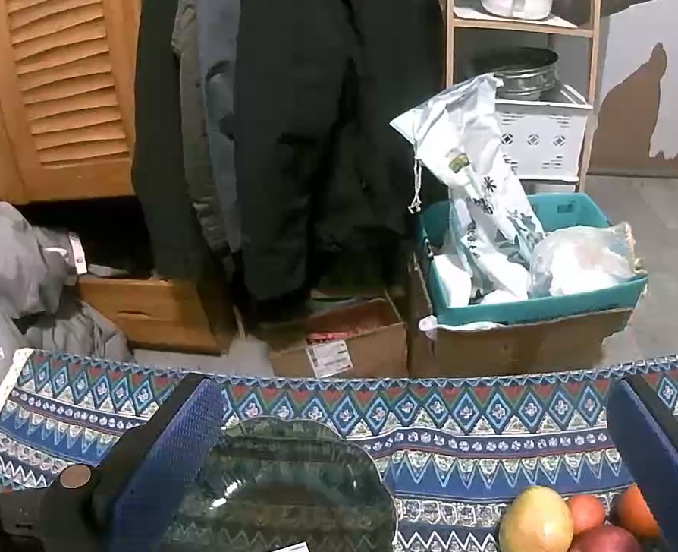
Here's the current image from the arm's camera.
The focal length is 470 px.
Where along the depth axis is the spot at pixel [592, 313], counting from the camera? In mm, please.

roughly 665 mm

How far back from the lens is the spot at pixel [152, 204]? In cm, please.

roughly 73.7 cm

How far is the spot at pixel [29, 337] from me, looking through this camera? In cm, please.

roughly 81.3 cm

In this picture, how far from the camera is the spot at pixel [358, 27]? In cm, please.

roughly 61.2 cm

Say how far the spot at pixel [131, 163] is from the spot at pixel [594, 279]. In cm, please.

roughly 83.5 cm

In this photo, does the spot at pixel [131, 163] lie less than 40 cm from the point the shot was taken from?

no

